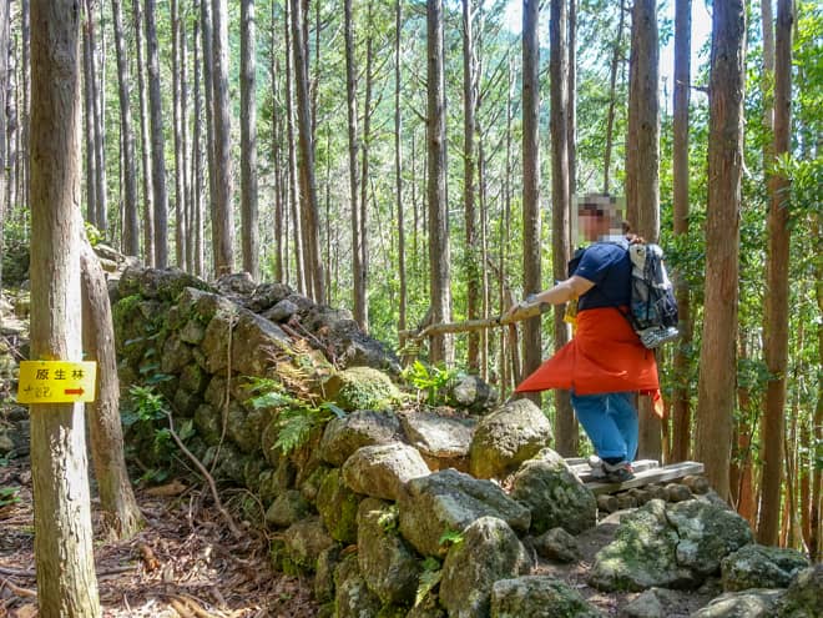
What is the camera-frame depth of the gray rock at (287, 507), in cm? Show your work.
Opposite edges: (267, 524), (307, 500)
Physical size parallel to the image plane ≈ 34.0 cm
Size in the image = √((307 − 267)² + (524 − 500)²) = 47 px
Focal length ≈ 620 px
Distance from the camera = focal length × physical size ÷ size in the image = 620 × 34.0 ÷ 47 = 448.5 cm
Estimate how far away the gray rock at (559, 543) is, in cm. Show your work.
Opposite edges: (533, 544), (578, 544)
Physical size parallel to the image plane ≈ 21.5 cm
Size in the image = 578 − 533 = 45 px
Distance from the camera = focal length × physical size ÷ size in the image = 620 × 21.5 ÷ 45 = 296.2 cm
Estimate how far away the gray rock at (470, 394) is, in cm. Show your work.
Opposite edges: (448, 394), (498, 394)
Physical size parallel to the image plane ≈ 37.8 cm
Size in the image = 498 − 448 = 50 px
Distance from the camera = focal length × physical size ÷ size in the image = 620 × 37.8 ÷ 50 = 468.7 cm
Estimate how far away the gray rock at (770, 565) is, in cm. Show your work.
Opposite edges: (720, 569), (810, 563)
Physical size parallel to the image plane ≈ 32.9 cm
Size in the image = √((810 − 720)² + (569 − 563)²) = 90 px
Distance from the camera = focal length × physical size ÷ size in the image = 620 × 32.9 ÷ 90 = 226.6 cm
